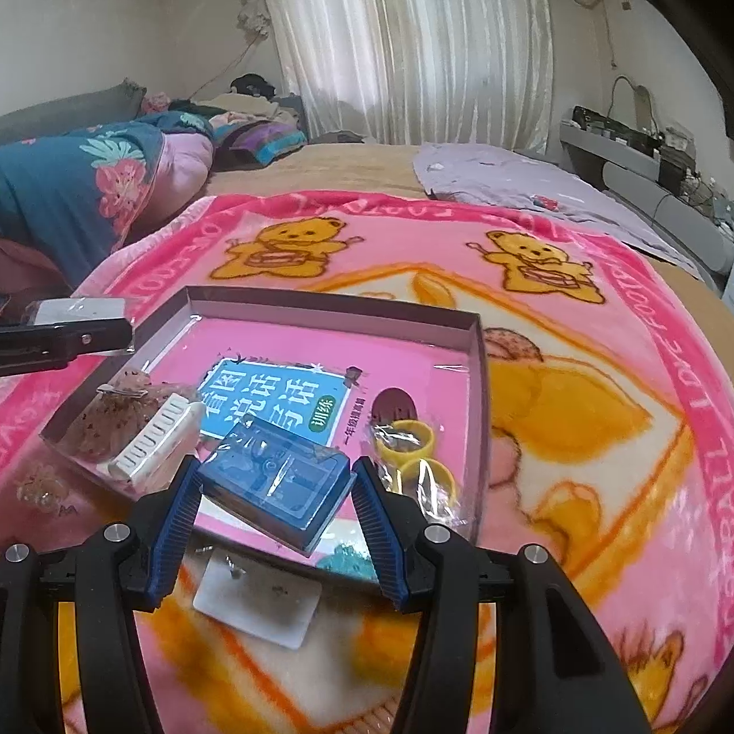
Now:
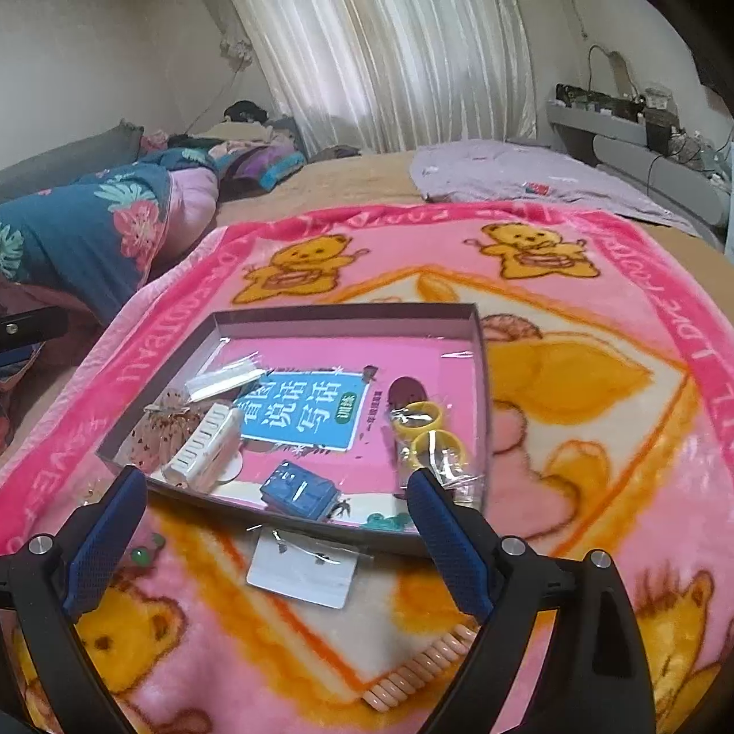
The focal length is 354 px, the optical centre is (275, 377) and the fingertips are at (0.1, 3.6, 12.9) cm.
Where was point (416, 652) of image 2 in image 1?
[376, 704]
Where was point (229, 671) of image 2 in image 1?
[168, 701]
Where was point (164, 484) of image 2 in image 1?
[110, 483]
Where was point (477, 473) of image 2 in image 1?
[467, 512]
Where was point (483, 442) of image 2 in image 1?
[476, 473]
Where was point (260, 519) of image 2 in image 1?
[212, 539]
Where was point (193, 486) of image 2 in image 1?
[140, 489]
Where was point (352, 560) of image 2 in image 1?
[314, 597]
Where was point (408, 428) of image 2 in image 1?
[394, 452]
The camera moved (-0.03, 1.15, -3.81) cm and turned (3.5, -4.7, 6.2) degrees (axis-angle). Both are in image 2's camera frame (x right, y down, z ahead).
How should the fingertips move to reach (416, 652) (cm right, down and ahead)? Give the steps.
Match in image 1: (376, 704)
Lens distortion: too large to triangulate
Depth ~ 13.4 cm
Right of the camera ~ 7.5 cm
Down from the camera ~ 14.7 cm
From the fingertips = (right, down, depth) - fingertips = (7.5, 14.7, 13.4) - (0.1, 3.6, 12.9) = (7.4, 11.1, 0.5) cm
Is that point where the fingertips would close? no
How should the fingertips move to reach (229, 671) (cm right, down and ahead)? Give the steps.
Match in image 1: (168, 701)
Lens distortion: too large to triangulate
Depth ~ 14.8 cm
Right of the camera ~ -2.6 cm
Down from the camera ~ 16.8 cm
From the fingertips = (right, down, depth) - fingertips = (-2.6, 16.8, 14.8) - (0.1, 3.6, 12.9) = (-2.7, 13.2, 1.9) cm
Is that point where the fingertips would close? no
